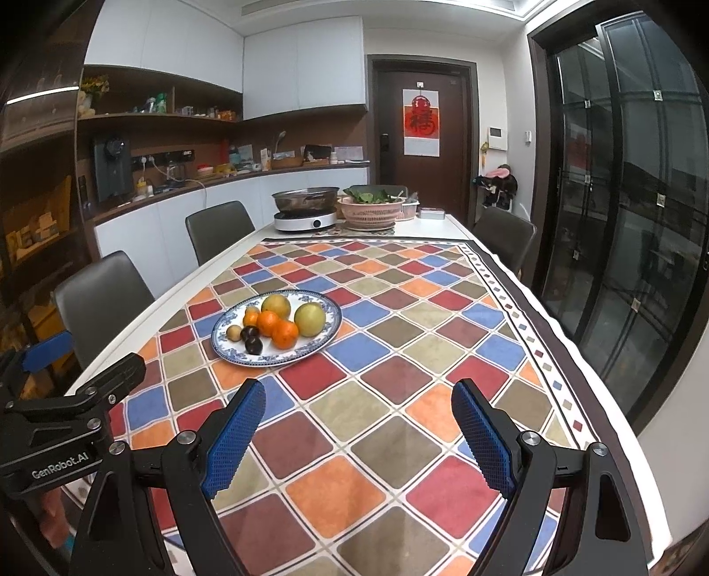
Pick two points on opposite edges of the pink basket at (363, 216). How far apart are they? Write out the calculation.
Real size: about 20.0 cm
Opposite edges: (342, 212), (399, 214)
Size in pixels = sqrt((399 - 342)^2 + (214 - 212)^2) = 57 px
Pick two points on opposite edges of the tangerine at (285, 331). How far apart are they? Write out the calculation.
Real size: about 4.2 cm
Opposite edges: (279, 348), (290, 321)
Size in pixels = sqrt((290 - 279)^2 + (348 - 321)^2) = 29 px
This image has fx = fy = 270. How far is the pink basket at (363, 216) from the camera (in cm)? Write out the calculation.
Depth = focal length * real size / size in pixels = 270 * 20.0 / 57 = 94.7 cm
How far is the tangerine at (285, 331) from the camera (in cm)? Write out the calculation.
Depth = focal length * real size / size in pixels = 270 * 4.2 / 29 = 39.1 cm
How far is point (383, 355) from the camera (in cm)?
37.7
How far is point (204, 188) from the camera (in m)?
1.315
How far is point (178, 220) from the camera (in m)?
1.138
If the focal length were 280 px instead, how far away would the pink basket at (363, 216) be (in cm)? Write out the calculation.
Depth = focal length * real size / size in pixels = 280 * 20.0 / 57 = 98.2 cm
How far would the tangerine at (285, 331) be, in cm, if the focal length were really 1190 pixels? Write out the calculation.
Depth = focal length * real size / size in pixels = 1190 * 4.2 / 29 = 172.3 cm
